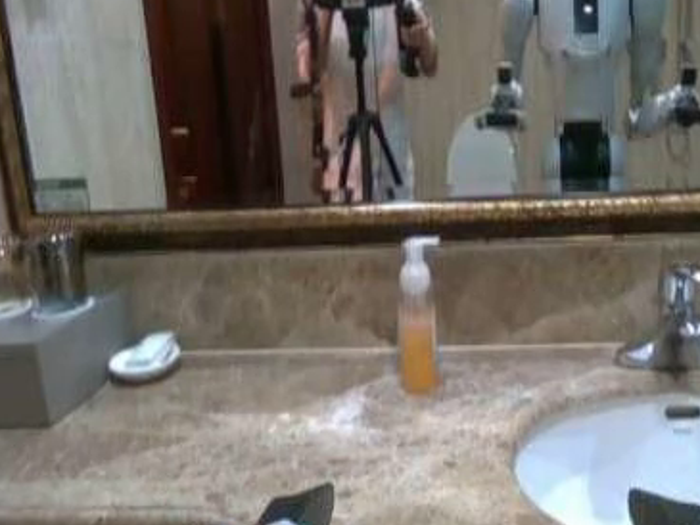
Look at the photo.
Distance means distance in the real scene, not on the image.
distance from the spot at column 534, row 232 to the spot at column 330, row 115 is roughly 1.271 m
distance from the spot at column 641, row 380 to the spot at column 397, row 251 is roughly 0.389 m
distance from the spot at column 282, row 119 to the spot at column 453, row 319 is roughly 1.565 m
The depth of the spot at column 397, row 251 is 0.968 m.
The range from the camera to the spot at column 641, row 380 is 0.813 m.
From the camera's viewpoint, the closer of the spot at column 127, row 487 and the spot at column 534, row 232 is the spot at column 127, row 487.
Of the spot at column 453, row 319 and the spot at column 282, row 119, the more remote from the camera is the spot at column 282, row 119.
From the viewpoint of this photo, the spot at column 330, row 115 is 2.094 m away.
